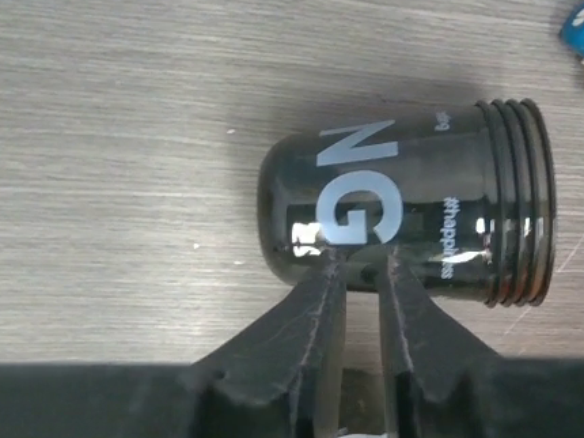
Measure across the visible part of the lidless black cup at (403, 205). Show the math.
True span ≈ 11.2 cm
Edges: (258, 210), (554, 201)
Span in pixels = sqrt((554 - 258)^2 + (210 - 201)^2) = 296 px
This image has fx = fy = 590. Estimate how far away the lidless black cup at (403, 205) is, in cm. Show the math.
Distance = focal length * true span / span in pixels = 590 * 11.2 / 296 = 22.3 cm
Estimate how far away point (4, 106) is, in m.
0.255
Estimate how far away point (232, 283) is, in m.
0.290
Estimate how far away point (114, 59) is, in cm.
25.9
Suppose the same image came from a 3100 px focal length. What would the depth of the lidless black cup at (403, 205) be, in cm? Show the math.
Distance = focal length * true span / span in pixels = 3100 * 11.2 / 296 = 117.3 cm
